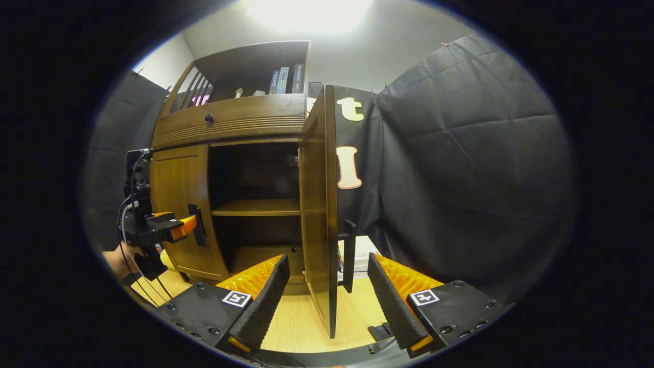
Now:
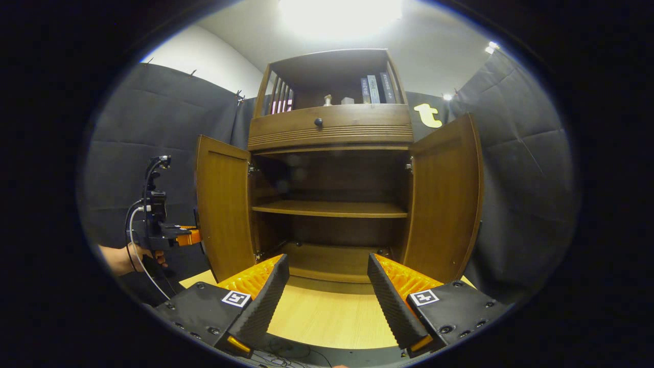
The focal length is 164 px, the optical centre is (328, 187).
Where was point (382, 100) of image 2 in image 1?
[287, 91]
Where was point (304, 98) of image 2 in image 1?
[221, 93]
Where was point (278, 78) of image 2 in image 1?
[198, 74]
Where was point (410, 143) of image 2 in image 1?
[298, 134]
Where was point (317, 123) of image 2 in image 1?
[207, 119]
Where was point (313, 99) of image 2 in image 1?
[228, 94]
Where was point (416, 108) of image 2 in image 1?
[337, 102]
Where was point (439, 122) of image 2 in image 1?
[361, 116]
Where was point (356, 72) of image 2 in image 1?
[272, 64]
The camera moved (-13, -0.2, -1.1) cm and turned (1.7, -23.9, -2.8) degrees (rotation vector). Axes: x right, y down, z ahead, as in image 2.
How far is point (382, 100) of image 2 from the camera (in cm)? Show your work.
Same point in image 1: (287, 91)
Lens distortion: too large to triangulate
Depth ~ 56.8 cm
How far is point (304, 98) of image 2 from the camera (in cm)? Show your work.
Same point in image 1: (221, 93)
Lens distortion: too large to triangulate
Depth ~ 86.4 cm
